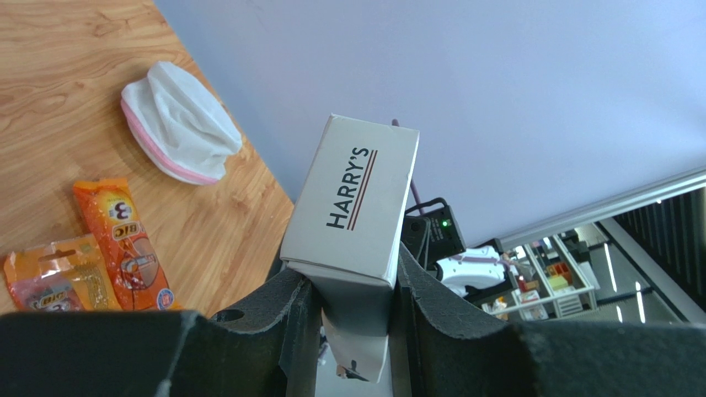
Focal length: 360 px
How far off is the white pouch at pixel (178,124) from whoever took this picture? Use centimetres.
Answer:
45.9
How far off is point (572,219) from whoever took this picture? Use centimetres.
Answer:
84.9
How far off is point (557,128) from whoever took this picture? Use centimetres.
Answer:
74.1
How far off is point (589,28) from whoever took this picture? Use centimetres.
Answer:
63.8
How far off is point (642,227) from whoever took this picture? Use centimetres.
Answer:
388.9
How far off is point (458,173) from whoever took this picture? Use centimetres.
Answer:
81.0
